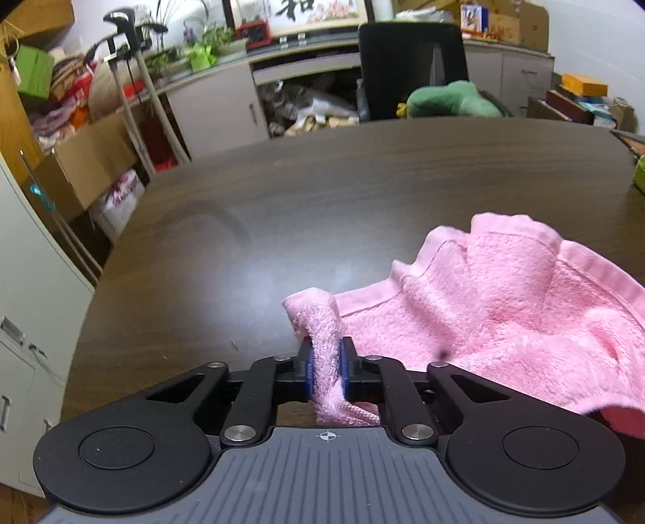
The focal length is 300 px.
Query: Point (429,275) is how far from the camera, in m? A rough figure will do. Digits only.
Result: 0.20
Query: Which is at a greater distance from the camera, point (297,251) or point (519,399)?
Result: point (297,251)
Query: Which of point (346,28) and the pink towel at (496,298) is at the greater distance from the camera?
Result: point (346,28)
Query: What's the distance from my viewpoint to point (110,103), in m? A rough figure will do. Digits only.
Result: 1.11
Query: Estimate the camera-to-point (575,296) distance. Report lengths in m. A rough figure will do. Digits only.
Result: 0.16
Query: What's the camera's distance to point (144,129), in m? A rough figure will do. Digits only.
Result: 1.22
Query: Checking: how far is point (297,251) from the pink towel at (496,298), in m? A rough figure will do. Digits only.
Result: 0.17
